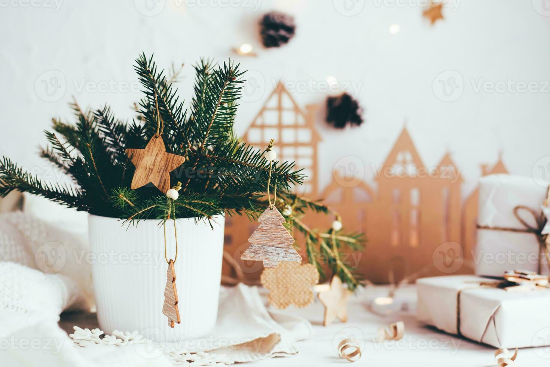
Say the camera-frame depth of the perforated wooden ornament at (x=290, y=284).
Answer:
I'd estimate 74.4 cm.
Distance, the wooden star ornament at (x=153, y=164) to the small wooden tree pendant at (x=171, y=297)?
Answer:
Straight line: 12.1 cm.
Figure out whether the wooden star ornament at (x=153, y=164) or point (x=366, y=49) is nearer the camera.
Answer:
The wooden star ornament at (x=153, y=164) is nearer.
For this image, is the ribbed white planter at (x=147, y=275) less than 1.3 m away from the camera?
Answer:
Yes.
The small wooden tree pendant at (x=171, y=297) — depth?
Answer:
Around 56.3 cm.
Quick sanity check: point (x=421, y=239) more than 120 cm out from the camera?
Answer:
No.
